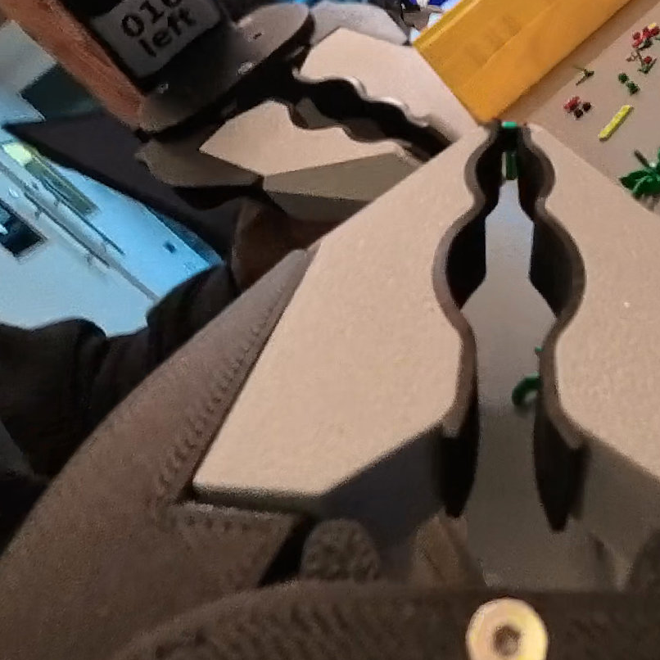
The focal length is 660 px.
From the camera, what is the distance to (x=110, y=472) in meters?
0.079

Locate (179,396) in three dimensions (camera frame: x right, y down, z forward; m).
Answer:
(-0.015, 0.006, 0.084)

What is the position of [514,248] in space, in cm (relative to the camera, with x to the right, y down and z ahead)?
(10.7, -4.8, 36.9)

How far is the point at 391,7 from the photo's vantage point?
1.358 meters

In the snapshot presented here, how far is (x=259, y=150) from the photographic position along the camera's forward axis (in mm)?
196

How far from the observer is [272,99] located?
23.0 cm

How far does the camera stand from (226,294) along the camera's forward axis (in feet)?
1.157

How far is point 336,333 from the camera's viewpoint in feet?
0.282

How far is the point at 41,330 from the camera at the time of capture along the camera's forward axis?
17.84 inches

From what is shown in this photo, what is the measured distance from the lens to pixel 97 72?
6.547ft

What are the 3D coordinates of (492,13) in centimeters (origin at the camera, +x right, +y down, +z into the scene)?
(15.0, -30.4, 57.1)

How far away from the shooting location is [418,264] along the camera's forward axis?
0.305 ft
